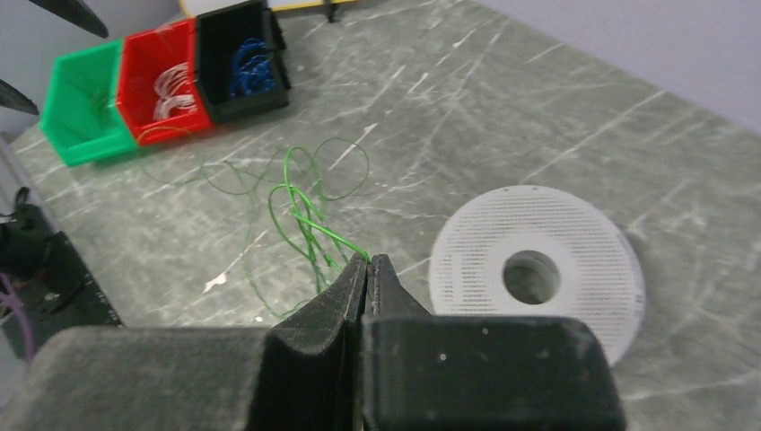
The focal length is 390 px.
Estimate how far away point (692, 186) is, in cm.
45.4
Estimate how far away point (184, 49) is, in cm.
63.9
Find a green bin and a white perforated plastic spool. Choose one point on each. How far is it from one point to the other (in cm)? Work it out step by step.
Green bin: pixel (85, 129), depth ≈ 63.2 cm
White perforated plastic spool: pixel (532, 219), depth ≈ 40.2 cm
Offset in the image plane ≈ 66.1 cm
Depth offset = 63.2 - 40.2 = 23.0 cm
Straight-line distance = √(offset in the image plane² + depth offset²) = √(66.1² + 23.0²) = 70.0 cm
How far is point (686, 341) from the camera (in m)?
0.393
